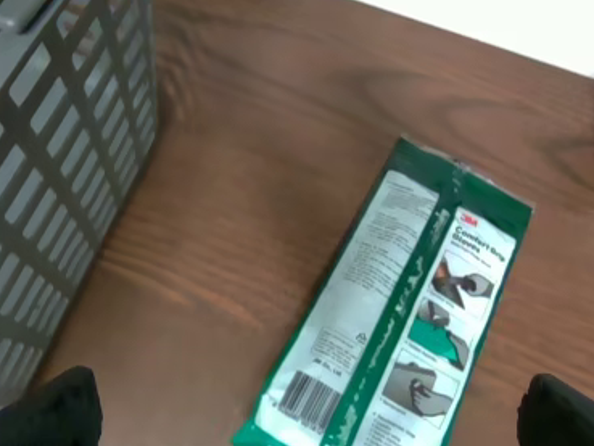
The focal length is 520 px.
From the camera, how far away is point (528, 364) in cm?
42.1

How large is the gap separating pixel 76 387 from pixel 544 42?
553 millimetres

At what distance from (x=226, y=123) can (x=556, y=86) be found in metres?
0.336

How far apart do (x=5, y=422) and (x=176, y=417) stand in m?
0.336

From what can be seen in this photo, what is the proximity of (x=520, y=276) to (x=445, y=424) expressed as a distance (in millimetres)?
150

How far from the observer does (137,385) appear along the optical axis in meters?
0.391

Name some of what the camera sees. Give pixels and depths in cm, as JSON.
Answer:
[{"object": "barcode", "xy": [309, 396], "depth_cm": 36.6}]

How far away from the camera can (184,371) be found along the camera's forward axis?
1.303 ft

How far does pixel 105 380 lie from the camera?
1.281 ft

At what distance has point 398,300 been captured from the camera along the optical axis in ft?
1.333

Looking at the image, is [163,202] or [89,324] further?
[163,202]

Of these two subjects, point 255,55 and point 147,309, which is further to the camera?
point 255,55

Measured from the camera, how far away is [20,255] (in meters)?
0.259

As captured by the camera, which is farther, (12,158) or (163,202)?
(163,202)

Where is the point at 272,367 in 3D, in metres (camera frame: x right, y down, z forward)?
(-0.018, 0.111, 0.403)

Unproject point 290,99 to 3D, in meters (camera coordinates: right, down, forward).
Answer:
(-0.006, -0.116, 0.489)

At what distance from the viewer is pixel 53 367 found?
39.1 centimetres

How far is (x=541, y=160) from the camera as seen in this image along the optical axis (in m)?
0.490
